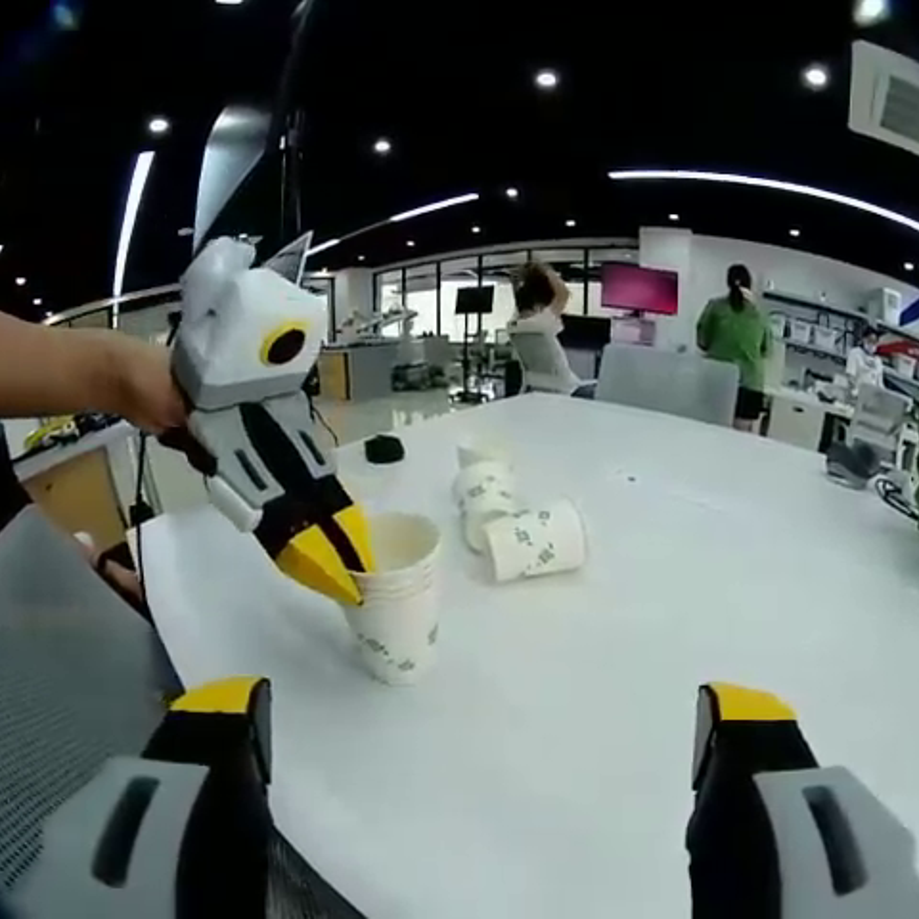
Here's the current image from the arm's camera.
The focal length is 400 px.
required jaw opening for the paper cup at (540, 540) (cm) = 5.7
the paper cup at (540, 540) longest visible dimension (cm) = 8.3
